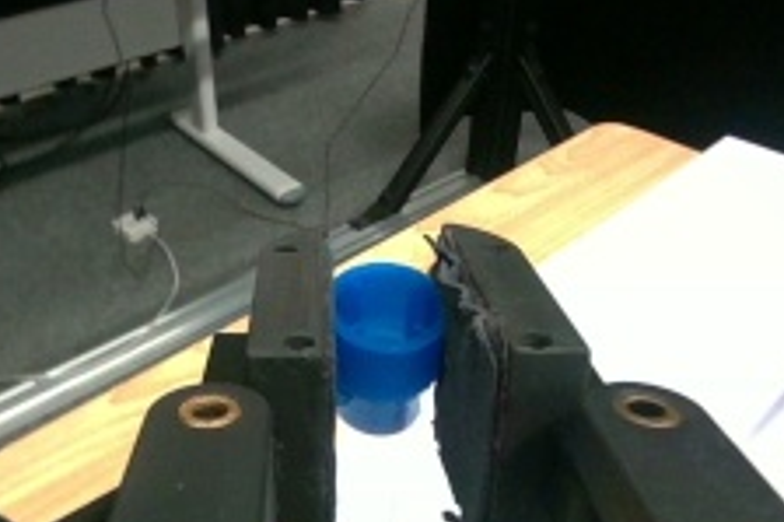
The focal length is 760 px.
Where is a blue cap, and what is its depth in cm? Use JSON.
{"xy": [390, 313], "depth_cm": 9.6}
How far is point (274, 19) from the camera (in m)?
2.410
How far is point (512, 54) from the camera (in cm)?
148.1
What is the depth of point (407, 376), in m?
0.093
